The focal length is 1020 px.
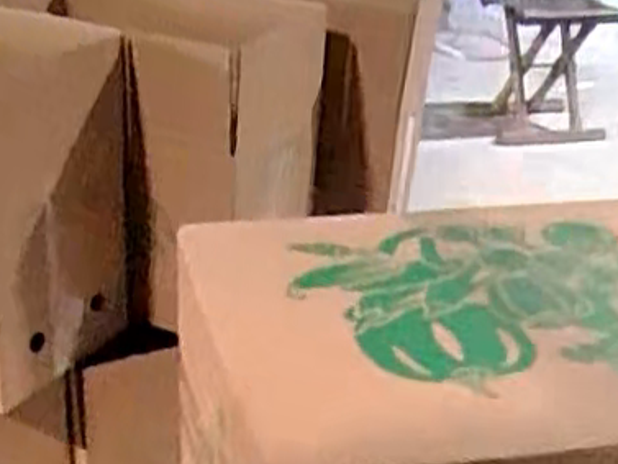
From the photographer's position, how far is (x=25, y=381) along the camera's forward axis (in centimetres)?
79.7

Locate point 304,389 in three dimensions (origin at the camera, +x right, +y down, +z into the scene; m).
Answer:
(-0.002, 0.059, 0.377)

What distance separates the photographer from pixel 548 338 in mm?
430

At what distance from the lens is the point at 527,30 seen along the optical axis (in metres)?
2.219

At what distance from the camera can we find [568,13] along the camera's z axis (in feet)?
6.878

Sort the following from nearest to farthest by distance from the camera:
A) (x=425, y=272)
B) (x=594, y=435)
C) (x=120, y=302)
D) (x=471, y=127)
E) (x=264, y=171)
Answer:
(x=594, y=435), (x=425, y=272), (x=120, y=302), (x=264, y=171), (x=471, y=127)

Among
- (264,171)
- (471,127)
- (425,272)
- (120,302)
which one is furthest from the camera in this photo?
(471,127)

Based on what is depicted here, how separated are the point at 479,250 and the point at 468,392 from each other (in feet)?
0.395

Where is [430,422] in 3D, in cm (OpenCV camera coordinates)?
(4.5, 7.0, 37.1)

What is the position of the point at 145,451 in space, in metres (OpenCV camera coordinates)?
(-0.154, 0.207, 0.938)

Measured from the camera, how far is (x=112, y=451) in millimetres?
931

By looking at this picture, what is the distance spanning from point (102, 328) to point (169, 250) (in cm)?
9.1

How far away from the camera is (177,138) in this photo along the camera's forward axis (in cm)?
84.1

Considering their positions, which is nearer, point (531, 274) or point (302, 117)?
point (531, 274)

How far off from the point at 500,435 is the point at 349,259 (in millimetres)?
137

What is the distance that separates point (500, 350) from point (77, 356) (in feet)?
1.746

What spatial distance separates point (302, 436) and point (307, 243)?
0.500 ft

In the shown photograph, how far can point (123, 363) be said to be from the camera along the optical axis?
878 mm

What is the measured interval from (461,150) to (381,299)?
5.762 feet

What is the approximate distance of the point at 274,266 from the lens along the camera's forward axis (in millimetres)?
468

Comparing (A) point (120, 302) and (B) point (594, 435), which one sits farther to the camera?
(A) point (120, 302)

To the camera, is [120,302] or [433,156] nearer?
[120,302]

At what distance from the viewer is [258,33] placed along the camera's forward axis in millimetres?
922
